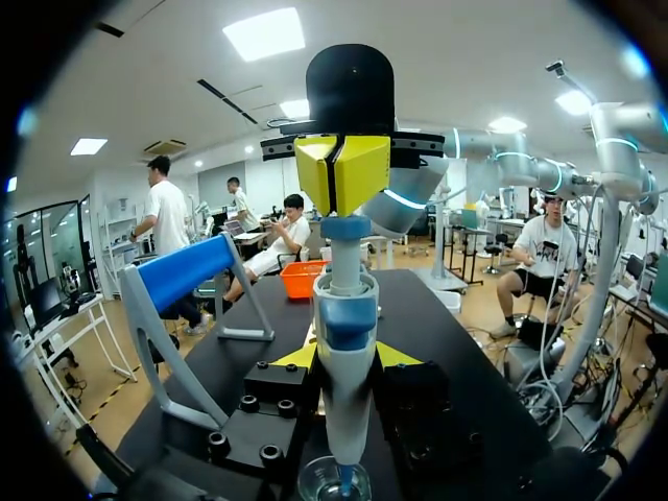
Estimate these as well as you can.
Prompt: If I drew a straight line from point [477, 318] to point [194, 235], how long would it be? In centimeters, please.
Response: ~344.9 cm

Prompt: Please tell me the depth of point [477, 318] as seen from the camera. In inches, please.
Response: ~70.5 in

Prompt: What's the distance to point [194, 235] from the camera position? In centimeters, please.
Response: ~245.9 cm

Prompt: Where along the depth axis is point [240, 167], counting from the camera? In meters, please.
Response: ~5.141 m

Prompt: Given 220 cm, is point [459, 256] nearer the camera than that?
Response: no

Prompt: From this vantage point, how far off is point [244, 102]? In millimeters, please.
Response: ~2189 mm

